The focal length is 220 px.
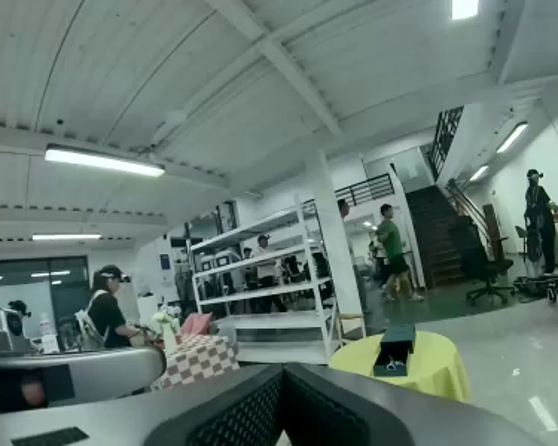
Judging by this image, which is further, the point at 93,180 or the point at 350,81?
the point at 93,180

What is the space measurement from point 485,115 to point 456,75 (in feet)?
4.303

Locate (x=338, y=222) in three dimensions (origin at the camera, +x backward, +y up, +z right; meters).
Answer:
(-2.536, 0.014, 0.683)

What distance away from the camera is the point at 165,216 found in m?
4.322

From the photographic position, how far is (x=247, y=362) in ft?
8.096

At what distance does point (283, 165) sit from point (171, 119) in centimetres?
158.0

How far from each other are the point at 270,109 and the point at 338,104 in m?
0.731

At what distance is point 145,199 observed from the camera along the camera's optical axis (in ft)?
11.199

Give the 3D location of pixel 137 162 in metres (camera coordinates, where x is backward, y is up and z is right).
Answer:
(-1.926, 0.584, -1.319)

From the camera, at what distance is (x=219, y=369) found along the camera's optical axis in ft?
4.852

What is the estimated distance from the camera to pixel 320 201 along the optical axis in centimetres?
266.2

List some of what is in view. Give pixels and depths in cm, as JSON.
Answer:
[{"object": "box", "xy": [396, 350], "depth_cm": 82.0}, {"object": "yellow table", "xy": [435, 373], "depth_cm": 58.1}]

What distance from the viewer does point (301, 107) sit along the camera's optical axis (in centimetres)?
222.1

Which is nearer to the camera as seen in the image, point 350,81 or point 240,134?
point 350,81

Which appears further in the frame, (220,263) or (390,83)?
(220,263)

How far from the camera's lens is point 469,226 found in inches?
92.89

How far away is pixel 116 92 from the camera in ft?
4.855

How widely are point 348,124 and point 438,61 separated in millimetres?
1166
